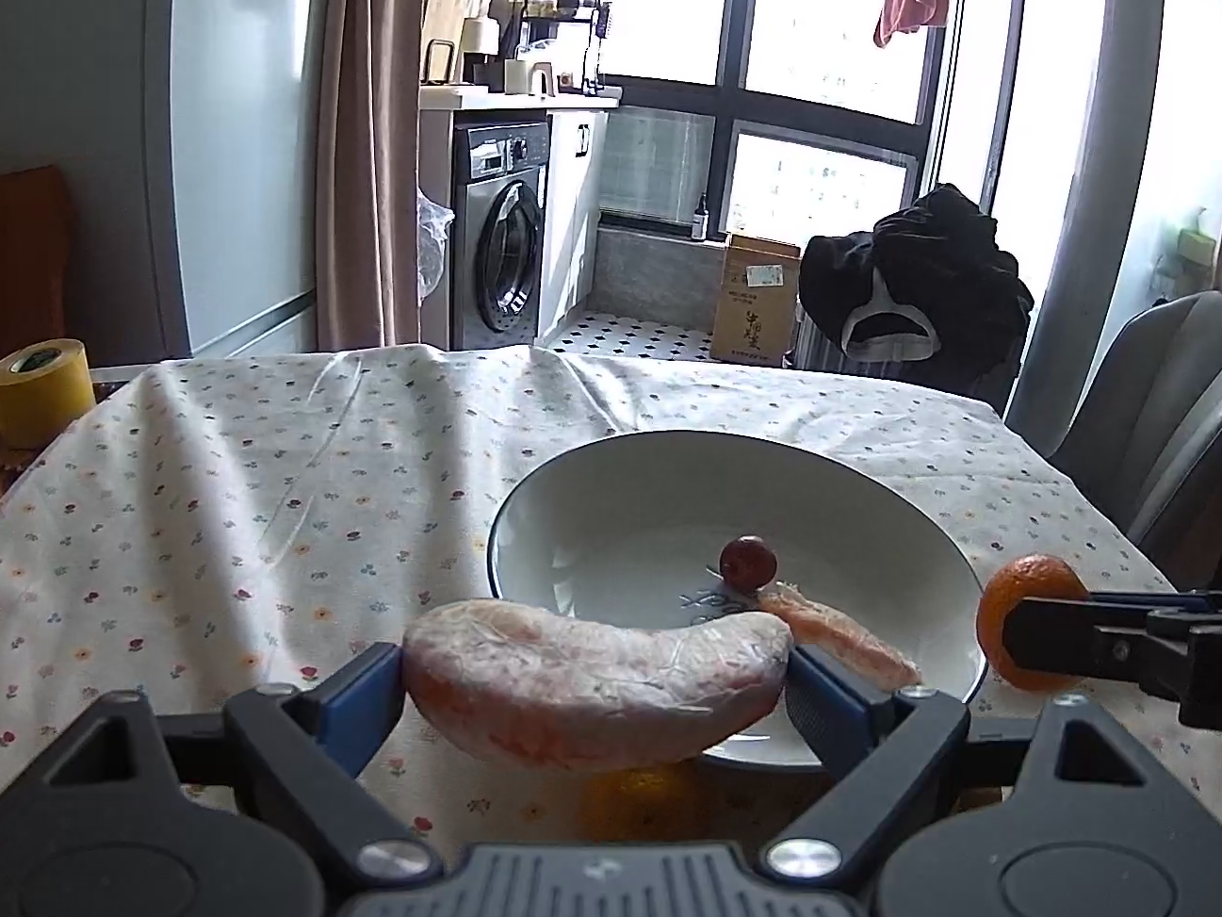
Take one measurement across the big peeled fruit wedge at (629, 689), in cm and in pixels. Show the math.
Actual span ≈ 7.3 cm
Edge pixels: (404, 679), (777, 696)
Span in pixels = sqrt((777 - 404)^2 + (696 - 679)^2) = 373 px
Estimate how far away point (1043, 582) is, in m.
0.17
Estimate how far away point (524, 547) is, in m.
0.28
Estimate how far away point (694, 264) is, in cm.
264.8
